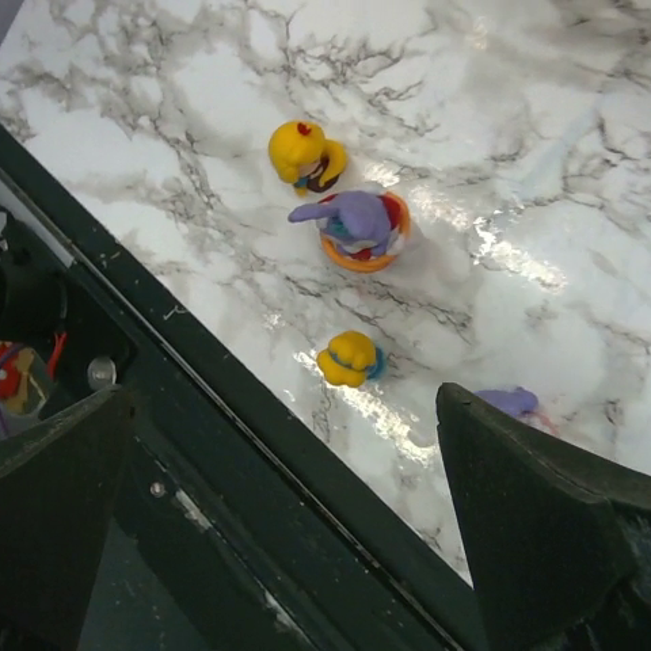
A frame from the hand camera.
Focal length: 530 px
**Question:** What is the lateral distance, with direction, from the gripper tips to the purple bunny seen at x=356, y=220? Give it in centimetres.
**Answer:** Right: 3.3 cm.

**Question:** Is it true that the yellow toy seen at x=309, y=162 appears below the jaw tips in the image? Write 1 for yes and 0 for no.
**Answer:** 0.

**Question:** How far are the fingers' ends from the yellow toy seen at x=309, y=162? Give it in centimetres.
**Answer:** ~20.0 cm.

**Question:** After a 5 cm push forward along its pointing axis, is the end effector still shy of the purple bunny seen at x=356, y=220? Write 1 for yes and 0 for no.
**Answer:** 1

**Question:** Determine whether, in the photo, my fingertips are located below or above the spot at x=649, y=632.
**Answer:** Above.

